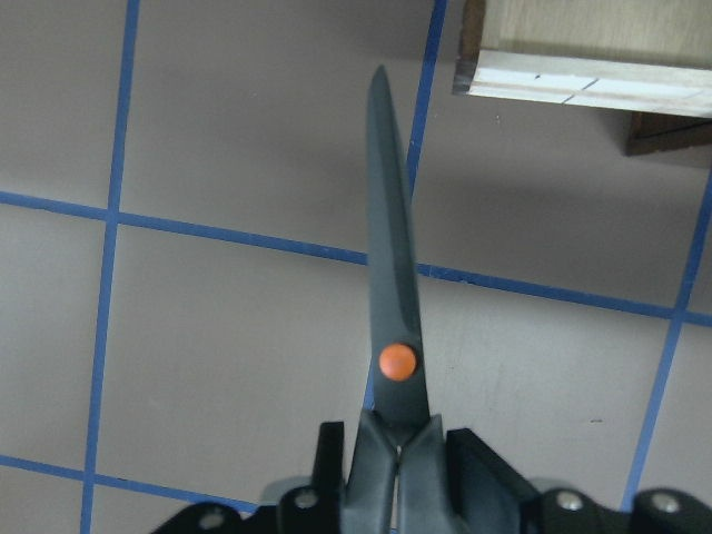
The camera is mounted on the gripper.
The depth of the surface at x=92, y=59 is 0.415 m.
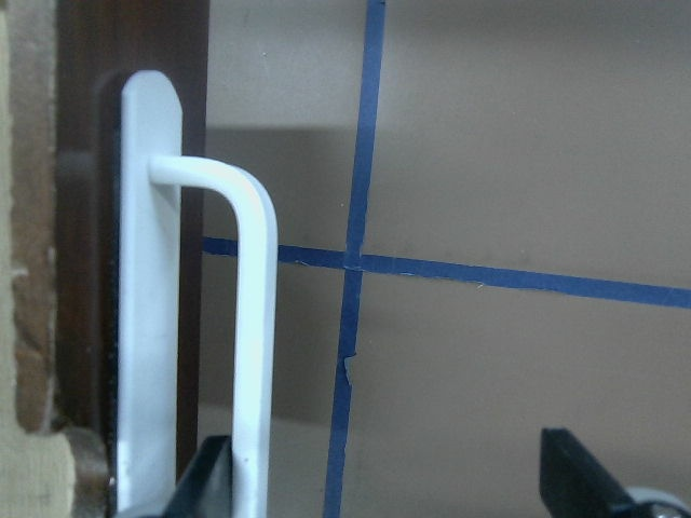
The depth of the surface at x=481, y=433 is 0.278 m.
